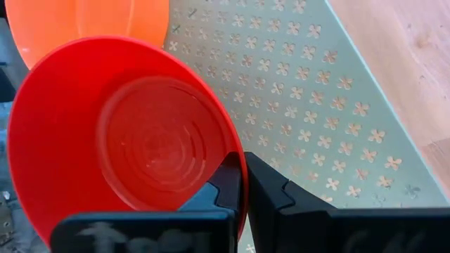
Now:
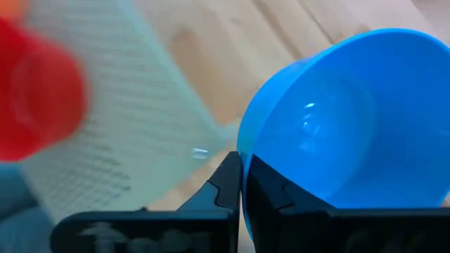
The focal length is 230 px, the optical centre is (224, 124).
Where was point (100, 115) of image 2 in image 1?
hidden
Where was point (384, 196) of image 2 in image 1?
out of view
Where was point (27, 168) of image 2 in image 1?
hidden
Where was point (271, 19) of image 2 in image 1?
out of view
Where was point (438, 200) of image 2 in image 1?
out of view
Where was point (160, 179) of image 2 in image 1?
out of view
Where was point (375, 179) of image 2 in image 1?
out of view
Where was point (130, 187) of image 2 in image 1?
out of view
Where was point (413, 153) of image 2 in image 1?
out of view
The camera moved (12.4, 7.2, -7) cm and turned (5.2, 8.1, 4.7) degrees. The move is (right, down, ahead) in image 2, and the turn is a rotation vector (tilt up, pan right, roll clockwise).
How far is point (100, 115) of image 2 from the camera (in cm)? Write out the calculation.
Match in image 1: hidden, so can't triangulate
Depth: about 22.2 cm
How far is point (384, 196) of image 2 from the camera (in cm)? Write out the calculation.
Match in image 1: out of view, so can't triangulate
Depth: about 13.4 cm
